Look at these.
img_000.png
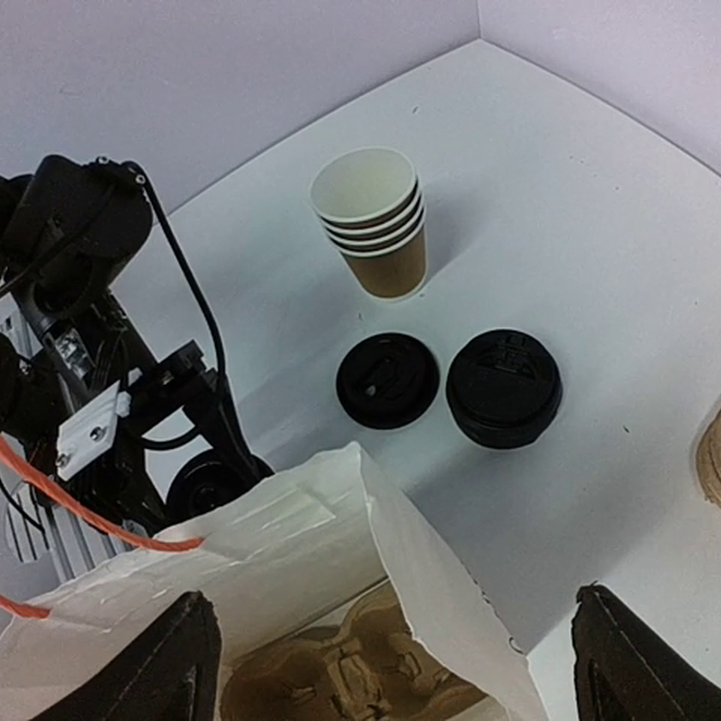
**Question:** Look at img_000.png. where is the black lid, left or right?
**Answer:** right

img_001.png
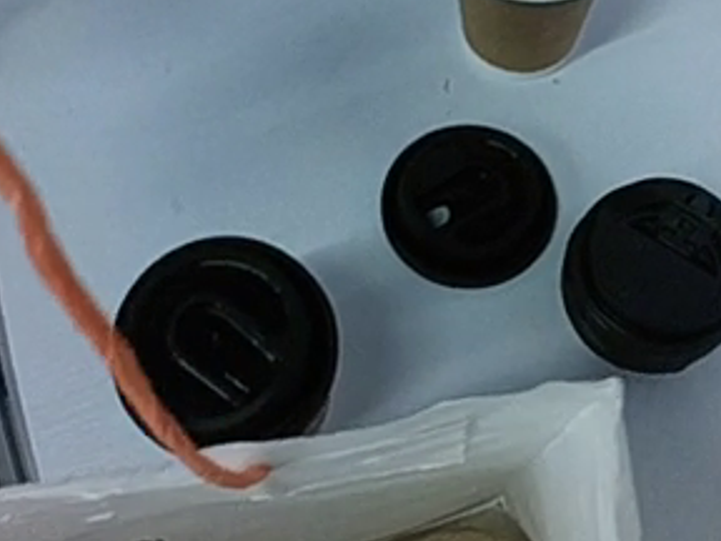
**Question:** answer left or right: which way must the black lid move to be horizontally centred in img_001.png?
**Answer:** left

